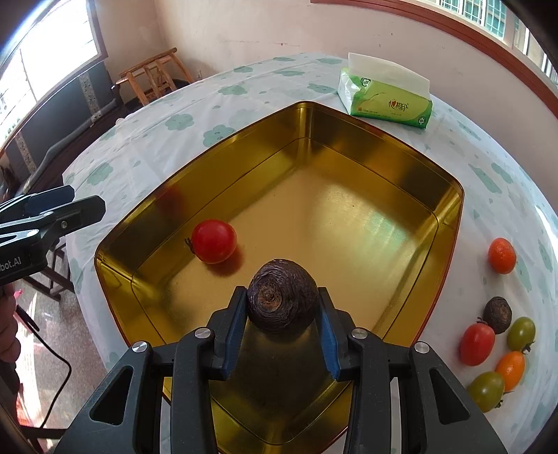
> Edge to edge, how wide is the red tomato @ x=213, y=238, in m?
It measures about 0.032 meters.
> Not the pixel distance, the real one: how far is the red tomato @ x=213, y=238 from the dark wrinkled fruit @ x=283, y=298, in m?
0.065 meters
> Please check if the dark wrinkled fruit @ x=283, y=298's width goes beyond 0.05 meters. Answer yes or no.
No
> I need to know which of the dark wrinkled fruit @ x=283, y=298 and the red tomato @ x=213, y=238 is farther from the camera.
The red tomato is the more distant one.
